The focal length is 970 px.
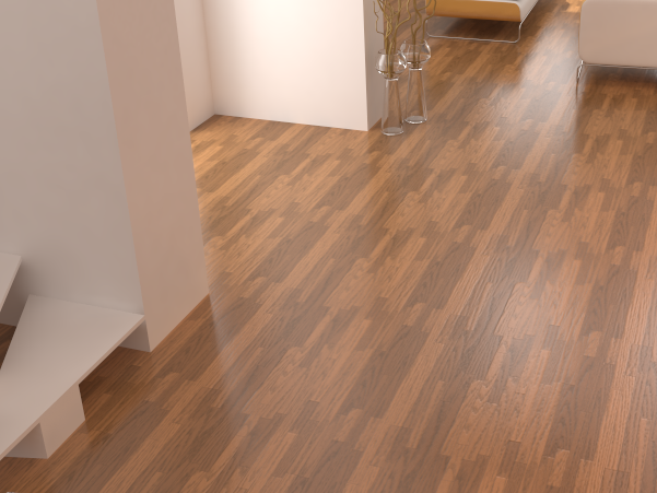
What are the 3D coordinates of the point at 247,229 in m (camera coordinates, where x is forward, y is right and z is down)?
(5.17, -0.42, -0.09)

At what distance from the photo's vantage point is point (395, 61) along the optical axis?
19.6 feet

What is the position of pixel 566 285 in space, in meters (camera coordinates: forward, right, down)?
(4.48, 1.12, 0.19)

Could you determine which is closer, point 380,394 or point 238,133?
point 380,394

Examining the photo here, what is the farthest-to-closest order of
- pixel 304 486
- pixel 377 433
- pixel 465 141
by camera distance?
1. pixel 465 141
2. pixel 377 433
3. pixel 304 486

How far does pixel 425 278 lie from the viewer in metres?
4.62

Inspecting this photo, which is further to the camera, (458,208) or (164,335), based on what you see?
(458,208)

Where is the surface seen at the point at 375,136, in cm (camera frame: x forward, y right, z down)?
(623, 30, -71)

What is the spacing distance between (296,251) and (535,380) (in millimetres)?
1531

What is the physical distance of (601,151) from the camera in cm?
583

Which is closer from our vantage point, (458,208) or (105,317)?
(105,317)

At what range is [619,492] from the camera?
10.8ft

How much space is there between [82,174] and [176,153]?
0.43m

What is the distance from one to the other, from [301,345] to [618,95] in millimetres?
3615

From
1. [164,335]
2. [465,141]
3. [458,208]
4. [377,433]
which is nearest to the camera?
[377,433]

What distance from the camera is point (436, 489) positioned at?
338cm

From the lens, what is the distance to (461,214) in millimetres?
5182

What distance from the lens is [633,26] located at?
658 centimetres

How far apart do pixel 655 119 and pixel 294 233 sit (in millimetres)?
2718

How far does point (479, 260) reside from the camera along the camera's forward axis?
15.5 ft

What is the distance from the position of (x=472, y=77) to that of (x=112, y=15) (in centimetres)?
405

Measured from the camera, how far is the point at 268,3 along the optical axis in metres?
6.16

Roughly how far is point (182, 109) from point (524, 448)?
77.6 inches
